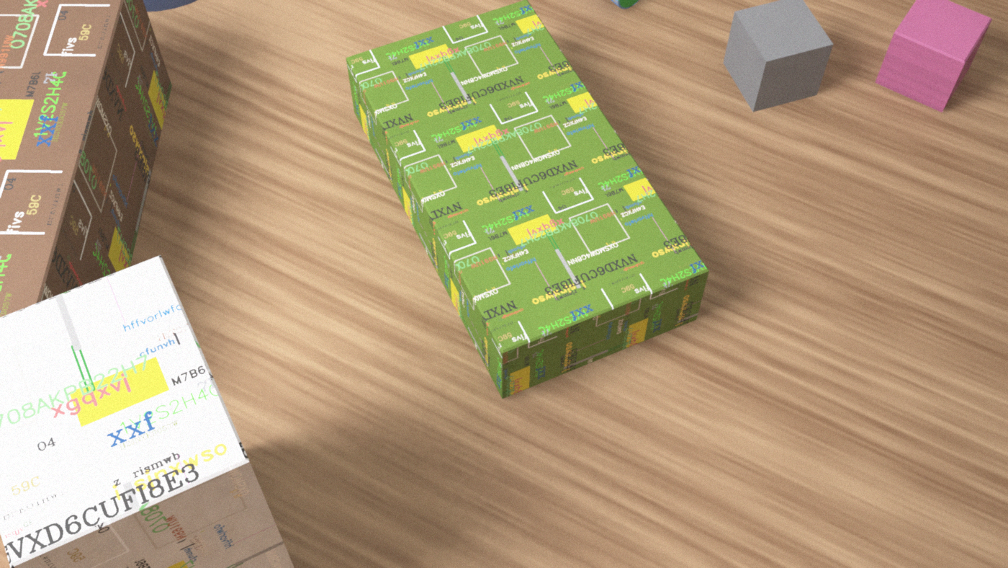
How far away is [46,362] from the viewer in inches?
12.97

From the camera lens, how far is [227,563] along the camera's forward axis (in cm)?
35.5

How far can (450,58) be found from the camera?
0.525 meters

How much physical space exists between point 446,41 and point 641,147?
103 millimetres

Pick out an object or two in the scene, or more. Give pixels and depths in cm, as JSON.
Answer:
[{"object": "block", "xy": [777, 53], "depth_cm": 53.3}, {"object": "box", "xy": [523, 197], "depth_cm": 48.2}]

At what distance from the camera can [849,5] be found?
0.599 metres

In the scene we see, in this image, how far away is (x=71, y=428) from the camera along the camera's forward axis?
0.318m

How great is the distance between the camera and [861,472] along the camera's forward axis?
1.497ft

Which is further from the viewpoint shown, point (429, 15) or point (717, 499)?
point (429, 15)

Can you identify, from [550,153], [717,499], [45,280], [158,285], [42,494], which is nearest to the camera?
[42,494]

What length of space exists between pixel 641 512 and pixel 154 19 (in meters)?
0.349

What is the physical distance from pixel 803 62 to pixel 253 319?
0.897ft

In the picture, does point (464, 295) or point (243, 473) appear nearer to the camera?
point (243, 473)

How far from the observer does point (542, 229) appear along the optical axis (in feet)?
1.553

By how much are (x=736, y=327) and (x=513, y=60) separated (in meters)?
0.154

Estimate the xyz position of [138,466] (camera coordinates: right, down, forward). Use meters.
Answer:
(-0.097, 0.048, 0.312)

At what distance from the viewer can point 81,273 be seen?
1.481ft

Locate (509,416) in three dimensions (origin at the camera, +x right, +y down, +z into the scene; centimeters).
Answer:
(0.2, 5.3, 46.9)
